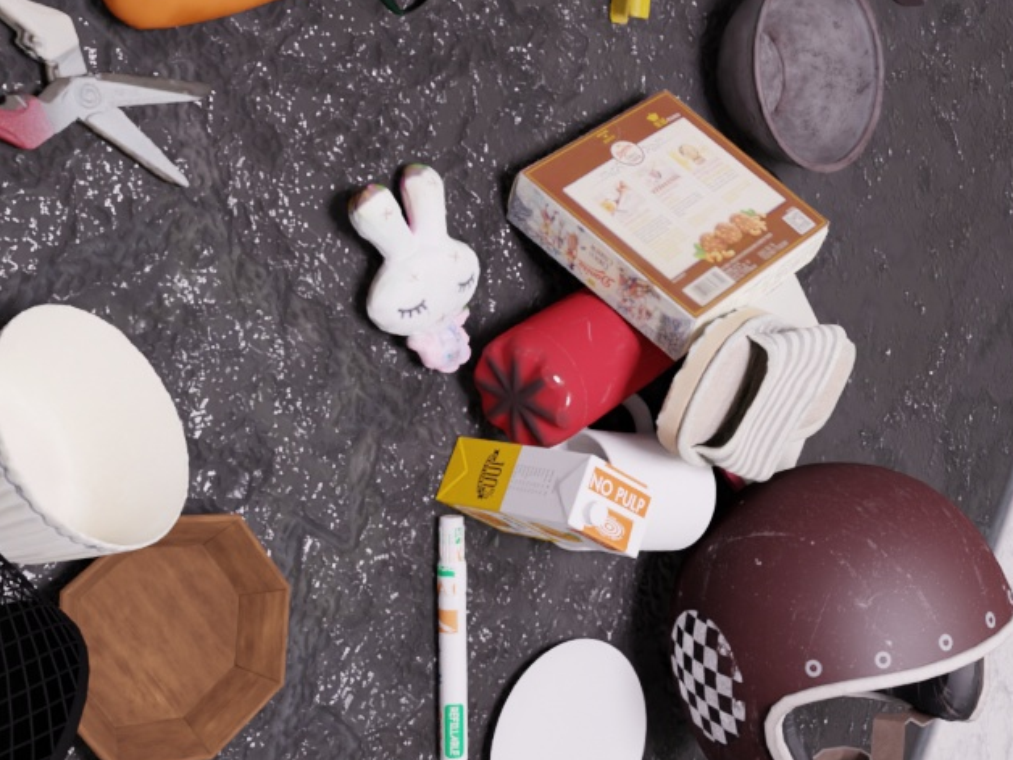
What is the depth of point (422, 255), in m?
0.819
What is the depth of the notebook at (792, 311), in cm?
102.8
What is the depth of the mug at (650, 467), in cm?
94.0
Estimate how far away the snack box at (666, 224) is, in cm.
91.5
